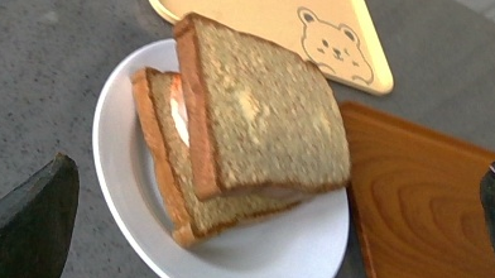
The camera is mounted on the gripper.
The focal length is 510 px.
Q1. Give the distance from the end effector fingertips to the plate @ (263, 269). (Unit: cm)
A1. 23.8

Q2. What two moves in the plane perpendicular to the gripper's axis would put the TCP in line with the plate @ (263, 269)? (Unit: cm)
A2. 1.2 to the right; 19.8 down

